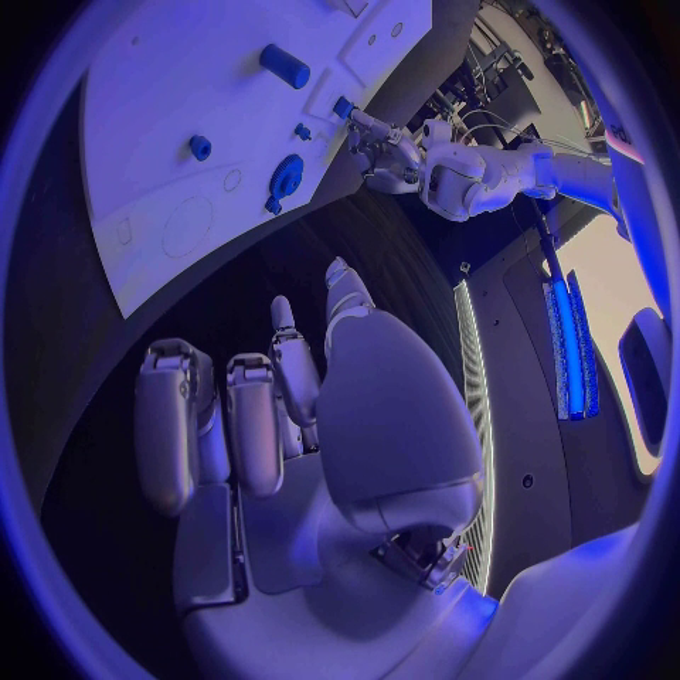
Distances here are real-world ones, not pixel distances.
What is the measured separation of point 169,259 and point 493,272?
3.19 m

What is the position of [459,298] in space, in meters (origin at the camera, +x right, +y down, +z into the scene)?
(1.804, -0.480, 2.389)

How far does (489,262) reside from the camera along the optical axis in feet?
7.51

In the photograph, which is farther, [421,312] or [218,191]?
[421,312]

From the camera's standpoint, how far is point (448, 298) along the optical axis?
7.485 ft

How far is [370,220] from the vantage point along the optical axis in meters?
1.47

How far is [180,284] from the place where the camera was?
0.674ft

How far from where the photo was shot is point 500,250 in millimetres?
2218

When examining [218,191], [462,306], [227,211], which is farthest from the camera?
[462,306]

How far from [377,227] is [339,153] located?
1.33 m

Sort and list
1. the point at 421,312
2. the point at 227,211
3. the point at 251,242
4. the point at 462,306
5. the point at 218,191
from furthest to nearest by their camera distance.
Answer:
the point at 462,306 > the point at 421,312 > the point at 251,242 > the point at 227,211 > the point at 218,191

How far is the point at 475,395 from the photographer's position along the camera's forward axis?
1.39 metres

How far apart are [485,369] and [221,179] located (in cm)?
204.9

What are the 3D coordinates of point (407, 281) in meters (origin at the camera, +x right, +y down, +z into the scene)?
(0.600, -0.388, 1.486)

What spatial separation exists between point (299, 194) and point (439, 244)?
271.5 cm

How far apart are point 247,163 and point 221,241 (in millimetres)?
97

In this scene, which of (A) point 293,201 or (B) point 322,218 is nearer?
(A) point 293,201

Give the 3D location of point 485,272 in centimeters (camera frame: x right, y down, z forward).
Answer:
(223.9, -79.9, 225.7)

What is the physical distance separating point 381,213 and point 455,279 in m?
1.50

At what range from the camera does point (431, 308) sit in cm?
165.3

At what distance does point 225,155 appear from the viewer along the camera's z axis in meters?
0.13

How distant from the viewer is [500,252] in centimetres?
218.9

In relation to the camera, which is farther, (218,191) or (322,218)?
(322,218)
